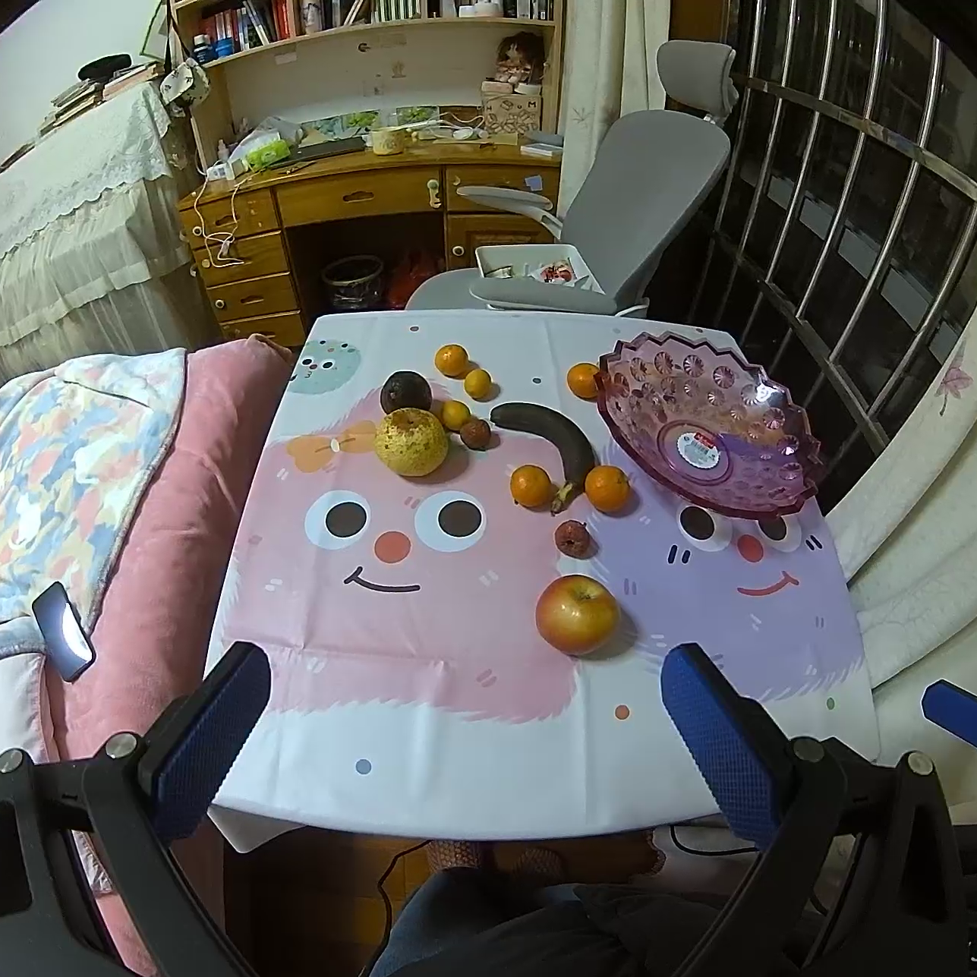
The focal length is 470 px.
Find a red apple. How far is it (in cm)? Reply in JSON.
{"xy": [575, 611], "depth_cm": 34.3}
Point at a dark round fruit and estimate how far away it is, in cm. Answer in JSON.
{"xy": [406, 389], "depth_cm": 46.7}
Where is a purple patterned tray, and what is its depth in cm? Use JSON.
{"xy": [705, 423], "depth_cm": 51.8}
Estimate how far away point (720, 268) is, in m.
0.797
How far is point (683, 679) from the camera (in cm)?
9.9
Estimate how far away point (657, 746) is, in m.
0.328
